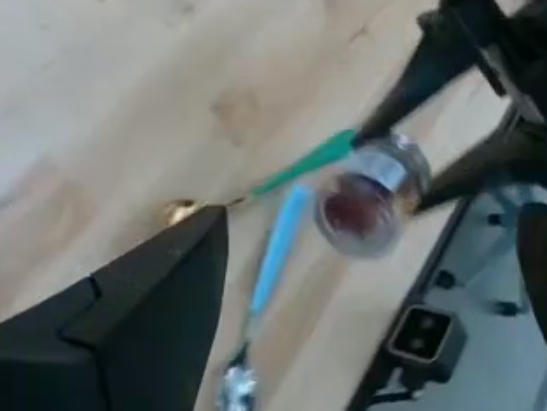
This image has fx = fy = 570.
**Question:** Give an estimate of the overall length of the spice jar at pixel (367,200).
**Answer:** 0.059 m.

